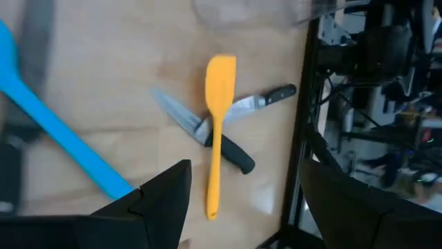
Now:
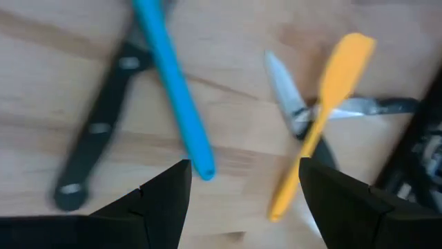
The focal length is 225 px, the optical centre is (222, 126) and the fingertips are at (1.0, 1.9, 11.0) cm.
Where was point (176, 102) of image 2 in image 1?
[76, 156]
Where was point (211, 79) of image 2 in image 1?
[105, 126]
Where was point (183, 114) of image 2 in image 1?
[87, 164]
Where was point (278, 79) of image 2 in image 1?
[170, 107]
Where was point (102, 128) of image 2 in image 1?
[5, 207]
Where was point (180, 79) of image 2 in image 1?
[73, 137]
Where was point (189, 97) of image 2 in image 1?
[88, 147]
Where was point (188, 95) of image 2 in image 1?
[87, 146]
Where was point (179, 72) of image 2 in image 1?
[69, 131]
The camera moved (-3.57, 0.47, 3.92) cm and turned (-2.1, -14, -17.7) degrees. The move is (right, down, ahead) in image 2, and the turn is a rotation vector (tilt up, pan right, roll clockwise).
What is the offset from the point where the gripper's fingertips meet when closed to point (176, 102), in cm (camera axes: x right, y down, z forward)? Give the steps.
Same point in image 1: (76, 156)
Lens distortion: small
With the camera's turn undone = (76, 156) rotated by (2.1, 14, 17.7) degrees = (143, 112)
Disparity in x = 143 - 176 = -33 px
Pixels from centre = 143 - 222 = -79 px
Depth = (focal length * move right - pixels from centre * move ahead) / disparity = (225 * (-3.57) - (-79) * 3.92) / (-33) = (-803.25 - (-309.68)) / (-33) = -493.57 / (-33) = 15.0 cm
Right of the camera = (x - centre x) * depth / focal length = (176 - 222) * 15.0 / 225 = -3.1 cm
Down from the camera = (y - centre y) * depth / focal length = (102 - 126) * 15.0 / 225 = -1.6 cm
Offset = (right, down, depth) - fingertips = (-3.1, -1.6, 15.0) - (1.0, 1.9, 11.0) = (-4.1, -3.5, 4.0) cm
Would the fingertips close on that exact spot? no
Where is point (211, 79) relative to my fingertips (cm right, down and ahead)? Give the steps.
Same point in image 1: (105, 126)
Lens distortion: small
With the camera's turn undone = (105, 126) rotated by (2.1, 14, 17.7) degrees = (173, 94)
Disparity in x = 173 - 211 = -38 px
Pixels from centre = 173 - 222 = -49 px
Depth = (focal length * move right - pixels from centre * move ahead) / disparity = (225 * (-3.57) - (-49) * 3.92) / (-38) = (-803.25 - (-192.08)) / (-38) = -611.17 / (-38) = 16.1 cm
Right of the camera = (x - centre x) * depth / focal length = (211 - 222) * 16.1 / 225 = -0.8 cm
Down from the camera = (y - centre y) * depth / focal length = (79 - 126) * 16.1 / 225 = -3.4 cm
Offset = (right, down, depth) - fingertips = (-0.8, -3.4, 16.1) - (1.0, 1.9, 11.0) = (-1.8, -5.3, 5.1) cm
Would the fingertips close on that exact spot? no
